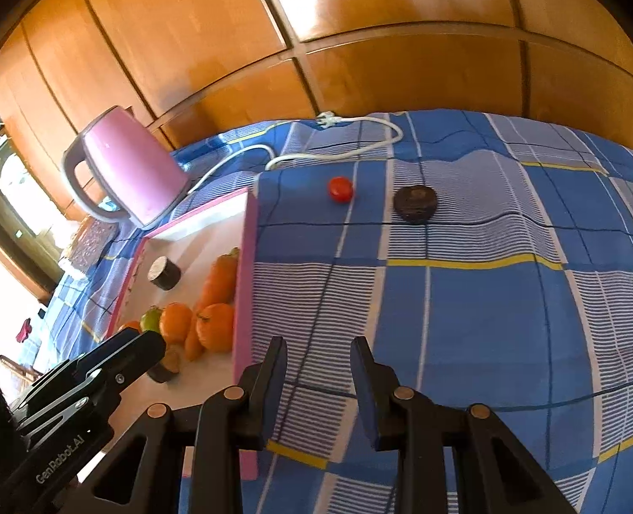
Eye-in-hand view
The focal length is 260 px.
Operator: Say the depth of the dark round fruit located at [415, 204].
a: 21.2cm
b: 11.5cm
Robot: a: 21.2cm
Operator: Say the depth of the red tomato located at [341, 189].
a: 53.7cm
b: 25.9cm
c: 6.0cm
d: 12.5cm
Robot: b: 25.9cm
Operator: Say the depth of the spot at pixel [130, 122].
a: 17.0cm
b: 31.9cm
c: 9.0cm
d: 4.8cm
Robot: b: 31.9cm
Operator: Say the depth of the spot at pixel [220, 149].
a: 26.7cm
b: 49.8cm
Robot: b: 49.8cm
